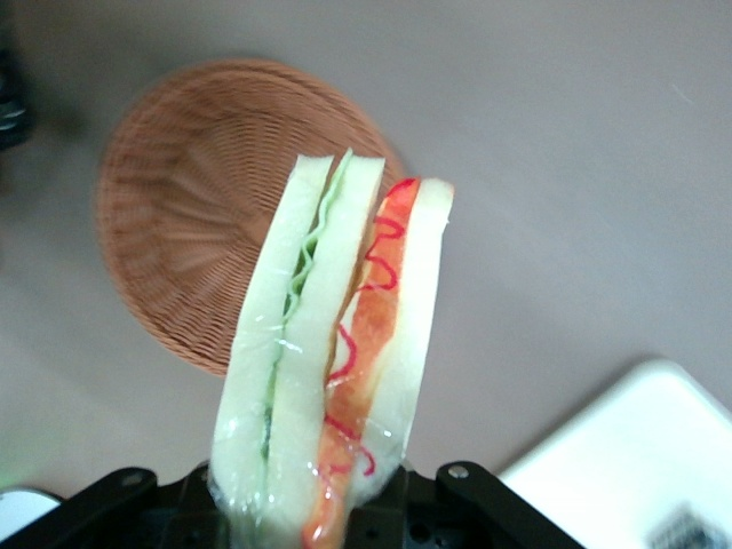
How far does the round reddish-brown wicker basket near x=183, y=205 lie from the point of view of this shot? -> ~17.1 in
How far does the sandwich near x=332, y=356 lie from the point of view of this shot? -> ~4.3 in
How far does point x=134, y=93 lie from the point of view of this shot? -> ~16.6 in
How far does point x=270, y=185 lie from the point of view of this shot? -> ~16.7 in
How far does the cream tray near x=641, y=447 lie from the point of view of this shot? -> ~18.6 in
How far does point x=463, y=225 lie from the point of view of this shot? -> ~16.8 in
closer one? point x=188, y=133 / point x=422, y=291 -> point x=422, y=291
